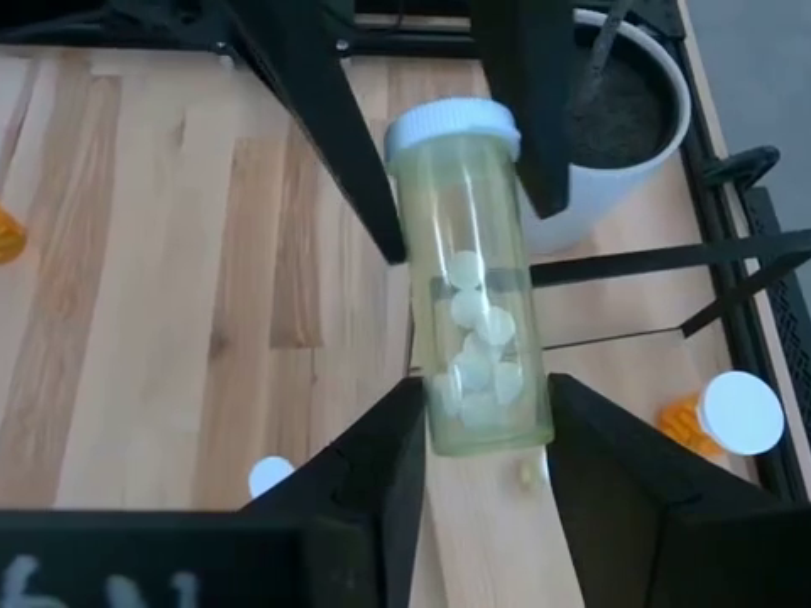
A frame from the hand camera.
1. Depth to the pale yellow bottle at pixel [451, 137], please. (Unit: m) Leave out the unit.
0.101
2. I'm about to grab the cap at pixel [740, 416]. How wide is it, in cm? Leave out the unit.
4.6
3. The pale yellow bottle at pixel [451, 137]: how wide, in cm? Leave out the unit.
2.1
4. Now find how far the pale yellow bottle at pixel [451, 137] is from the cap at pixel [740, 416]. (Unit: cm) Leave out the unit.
27.3
